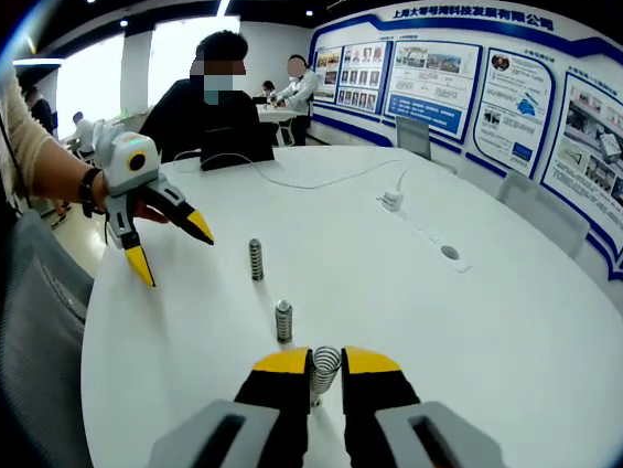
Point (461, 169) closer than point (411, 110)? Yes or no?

Yes.

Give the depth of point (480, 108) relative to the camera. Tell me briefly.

Point (480, 108) is at a depth of 1.410 m.

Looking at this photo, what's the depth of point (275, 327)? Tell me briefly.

Seen from the camera, point (275, 327) lies at a depth of 0.234 m.

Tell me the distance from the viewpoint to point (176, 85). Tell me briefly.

Point (176, 85) sits 0.644 m from the camera.

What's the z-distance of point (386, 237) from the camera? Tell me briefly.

Point (386, 237) sits 0.396 m from the camera.

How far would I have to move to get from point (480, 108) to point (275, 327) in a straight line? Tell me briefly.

Point (480, 108) and point (275, 327) sit about 2.250 m from each other.

